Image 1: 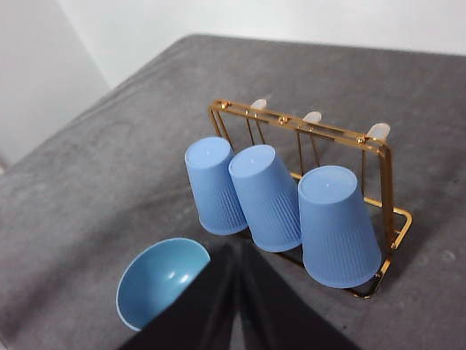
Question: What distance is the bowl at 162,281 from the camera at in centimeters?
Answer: 52.1 cm

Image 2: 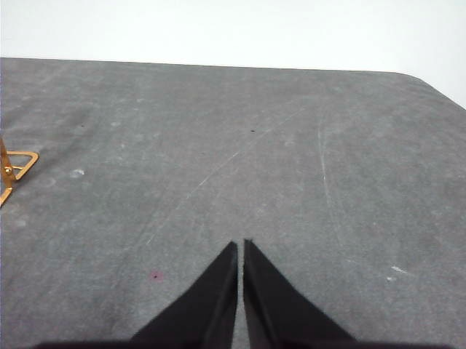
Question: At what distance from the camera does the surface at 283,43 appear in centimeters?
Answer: 67.0 cm

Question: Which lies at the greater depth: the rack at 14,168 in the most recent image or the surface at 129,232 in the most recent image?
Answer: The rack at 14,168 in the most recent image

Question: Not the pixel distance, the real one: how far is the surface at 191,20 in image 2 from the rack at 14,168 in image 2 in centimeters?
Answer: 44.2 cm

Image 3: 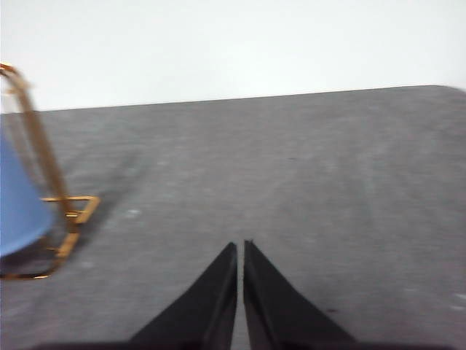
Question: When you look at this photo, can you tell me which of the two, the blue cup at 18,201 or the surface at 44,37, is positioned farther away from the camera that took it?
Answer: The surface at 44,37

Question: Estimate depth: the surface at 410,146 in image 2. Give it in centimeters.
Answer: 44.3 cm

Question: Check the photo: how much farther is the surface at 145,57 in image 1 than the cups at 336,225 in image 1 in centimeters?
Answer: 97.0 cm

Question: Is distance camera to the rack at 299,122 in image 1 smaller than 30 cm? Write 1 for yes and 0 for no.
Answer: 0

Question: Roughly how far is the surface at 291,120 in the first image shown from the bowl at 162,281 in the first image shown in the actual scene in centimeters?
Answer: 26.7 cm

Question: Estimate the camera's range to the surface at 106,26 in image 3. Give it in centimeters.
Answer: 62.3 cm

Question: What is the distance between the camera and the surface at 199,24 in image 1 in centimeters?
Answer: 105.1 cm

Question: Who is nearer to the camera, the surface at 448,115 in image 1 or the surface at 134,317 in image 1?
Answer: The surface at 134,317 in image 1

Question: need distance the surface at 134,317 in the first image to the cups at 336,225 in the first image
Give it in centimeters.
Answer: 26.4 cm

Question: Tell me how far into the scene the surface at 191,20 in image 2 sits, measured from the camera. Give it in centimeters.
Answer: 64.9 cm

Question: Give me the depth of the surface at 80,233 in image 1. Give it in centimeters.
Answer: 66.4 cm

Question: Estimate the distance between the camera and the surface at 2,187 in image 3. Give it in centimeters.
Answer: 25.7 cm

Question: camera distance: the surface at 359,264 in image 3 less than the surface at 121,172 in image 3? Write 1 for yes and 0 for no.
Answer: 1

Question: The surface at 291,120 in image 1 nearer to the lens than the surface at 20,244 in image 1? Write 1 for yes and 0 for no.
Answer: 1

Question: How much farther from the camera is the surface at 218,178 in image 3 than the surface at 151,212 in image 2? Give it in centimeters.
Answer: 10.5 cm

